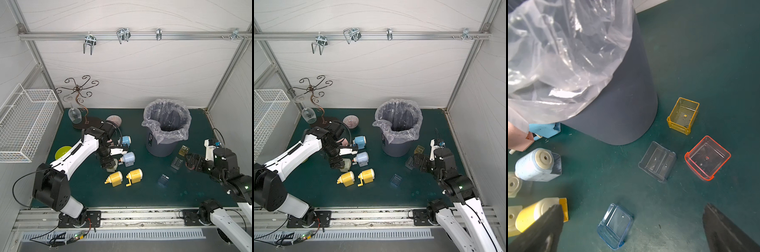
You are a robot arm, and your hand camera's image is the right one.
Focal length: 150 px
The horizontal and vertical correction to target the blue tray at (615, 225) is 3.4 cm to the left and 21.3 cm down.
The lateral offset of the yellow tray at (683, 115) from the gripper fingertips is 11.1 cm to the right.
The distance from the fingertips to the red tray at (707, 157) is 23.8 cm.
Looking down the gripper's axis, the fingertips are behind the blue tray at (615, 225) by 12.6 cm.
The fingertips would come level with the yellow tray at (683, 115) after a forward move of 23.6 cm.
